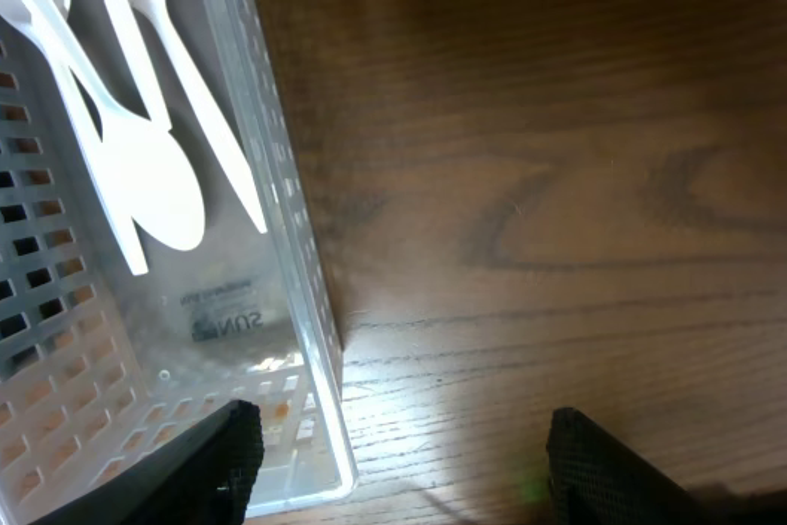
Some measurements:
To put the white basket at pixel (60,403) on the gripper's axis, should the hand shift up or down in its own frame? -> down
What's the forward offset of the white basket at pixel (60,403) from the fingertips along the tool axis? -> about 8.3 cm
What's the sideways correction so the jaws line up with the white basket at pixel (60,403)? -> 14.1 cm to the left
